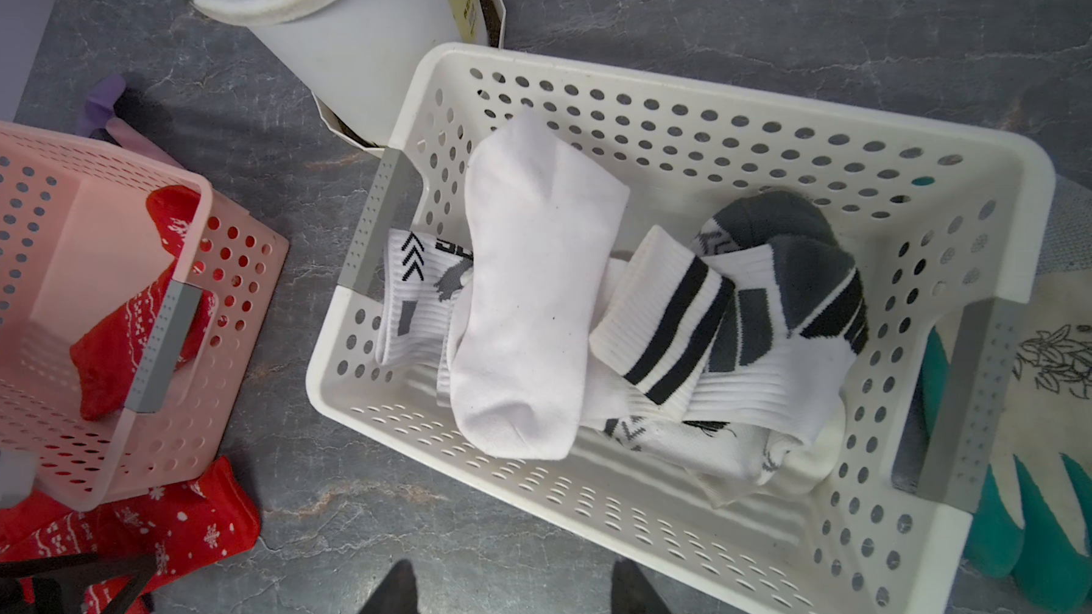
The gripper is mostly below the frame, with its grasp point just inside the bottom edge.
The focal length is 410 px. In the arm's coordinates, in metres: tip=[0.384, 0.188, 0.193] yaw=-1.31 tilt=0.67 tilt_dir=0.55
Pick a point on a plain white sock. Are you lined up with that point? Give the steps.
Plain white sock: at (546, 203)
Going straight down, the gripper lands at: (557, 512)
Error right in the picture ≈ -0.004 m
Error up in the picture ≈ 0.146 m
Picture right, in the arm's axes = (cos(yaw), sin(yaw)) = (cos(-1.31), sin(-1.31)) = (0.258, -0.966)
Picture up, in the arm's axes = (-sin(yaw), cos(yaw)) = (0.966, 0.258)
Move = error right * picture right + error up * picture up = -0.004 * (0.258, -0.966) + 0.146 * (0.966, 0.258) = (0.140, 0.042) m
New position = tip + move = (0.384, 0.188) + (0.140, 0.042) = (0.524, 0.230) m
Length of the move = sqrt(0.140^2 + 0.042^2) = 0.146 m
Lined up (within 0.02 m)? 0.146 >= 0.02, so no
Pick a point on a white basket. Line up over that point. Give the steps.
White basket: at (931, 195)
Going straight down, the gripper lands at: (557, 512)
Error right in the picture ≈ 0.182 m
Error up in the picture ≈ 0.140 m
Picture right, in the arm's axes = (cos(yaw), sin(yaw)) = (cos(-1.31), sin(-1.31)) = (0.258, -0.966)
Picture up, in the arm's axes = (-sin(yaw), cos(yaw)) = (0.966, 0.258)
Move = error right * picture right + error up * picture up = 0.182 * (0.258, -0.966) + 0.140 * (0.966, 0.258) = (0.182, -0.140) m
New position = tip + move = (0.384, 0.188) + (0.182, -0.140) = (0.566, 0.048) m
Length of the move = sqrt(0.182^2 + (-0.140)^2) = 0.230 m
Lined up before the move (within 0.02 m)? 0.230 >= 0.02, so no
